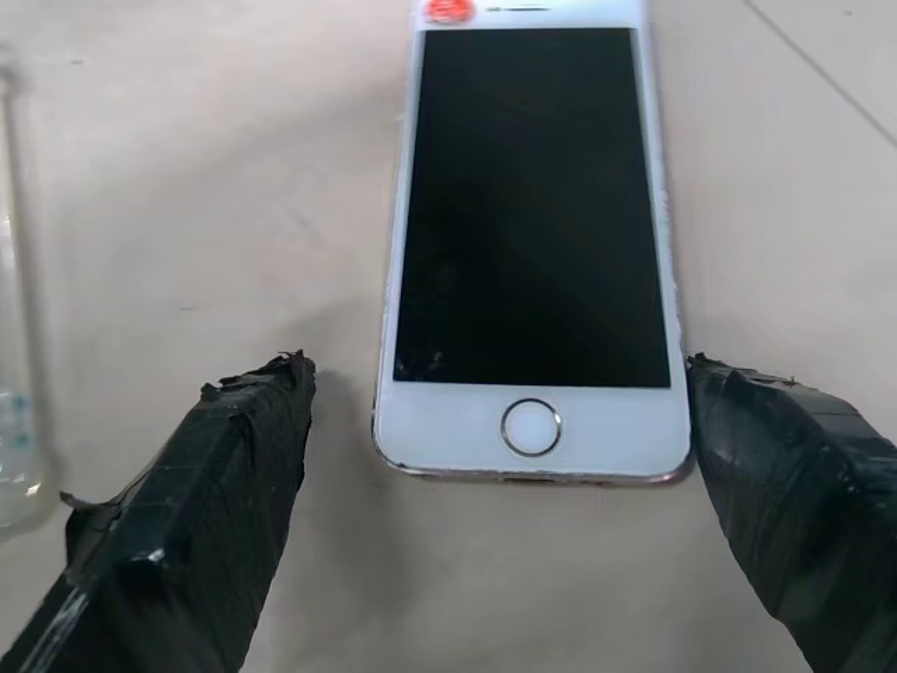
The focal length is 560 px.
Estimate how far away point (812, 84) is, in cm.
12.4
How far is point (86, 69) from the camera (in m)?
0.140
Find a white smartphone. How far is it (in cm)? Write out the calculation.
Position in the image: (530, 356)
Endpoints: (391, 241), (667, 241)
Span in the image = 667 − 391 = 276 px
True span ≈ 5.3 cm
Distance = focal length × true span / span in the image = 560 × 5.3 / 276 = 10.8 cm
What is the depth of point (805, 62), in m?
0.126
